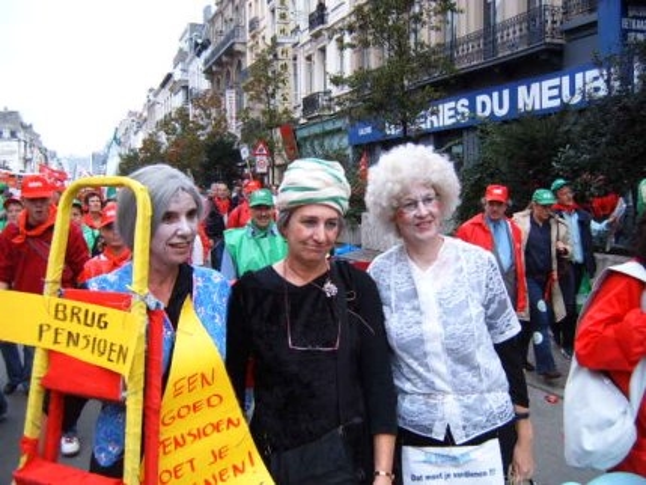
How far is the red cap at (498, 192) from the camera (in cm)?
565.0
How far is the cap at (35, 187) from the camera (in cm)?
430.0
